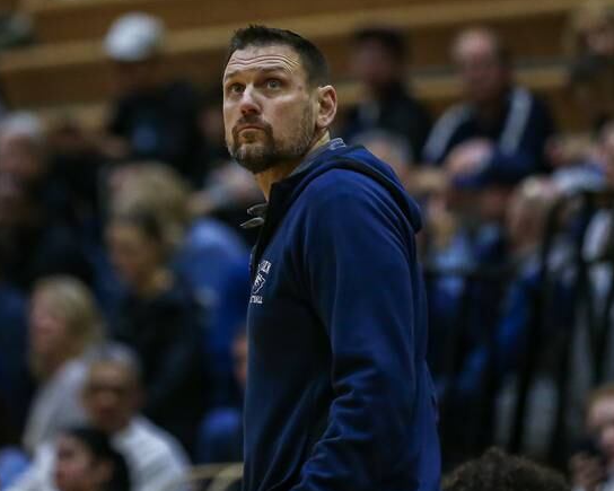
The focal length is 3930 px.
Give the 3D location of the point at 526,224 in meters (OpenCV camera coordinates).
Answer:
(0.86, -0.08, 15.36)

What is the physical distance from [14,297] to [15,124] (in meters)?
2.94

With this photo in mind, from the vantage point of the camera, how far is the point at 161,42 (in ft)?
78.1

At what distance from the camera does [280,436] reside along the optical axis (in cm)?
691

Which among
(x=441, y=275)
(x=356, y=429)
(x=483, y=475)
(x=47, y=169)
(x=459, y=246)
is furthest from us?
(x=47, y=169)

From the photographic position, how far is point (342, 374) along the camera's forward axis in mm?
6661

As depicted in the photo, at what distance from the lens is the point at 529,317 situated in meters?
13.6

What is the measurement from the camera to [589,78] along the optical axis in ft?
54.4

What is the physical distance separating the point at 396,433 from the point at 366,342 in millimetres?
163

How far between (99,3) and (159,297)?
9.29m

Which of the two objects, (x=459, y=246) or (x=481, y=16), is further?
(x=481, y=16)

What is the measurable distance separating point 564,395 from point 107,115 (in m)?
10.2

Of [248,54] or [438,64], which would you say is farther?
[438,64]

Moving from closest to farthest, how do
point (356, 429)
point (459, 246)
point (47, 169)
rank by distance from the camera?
1. point (356, 429)
2. point (459, 246)
3. point (47, 169)

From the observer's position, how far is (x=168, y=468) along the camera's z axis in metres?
15.5

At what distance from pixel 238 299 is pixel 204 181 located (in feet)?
12.6

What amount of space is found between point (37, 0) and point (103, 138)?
16.8 feet

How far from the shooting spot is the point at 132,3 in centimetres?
2632

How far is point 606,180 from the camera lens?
1524 centimetres

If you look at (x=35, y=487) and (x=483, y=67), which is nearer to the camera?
(x=35, y=487)

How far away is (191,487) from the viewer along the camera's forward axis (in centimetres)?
1516

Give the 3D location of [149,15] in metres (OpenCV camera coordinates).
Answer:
(-1.05, -1.53, 26.17)

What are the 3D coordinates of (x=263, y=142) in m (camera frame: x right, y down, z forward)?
(-0.08, -0.19, 7.14)
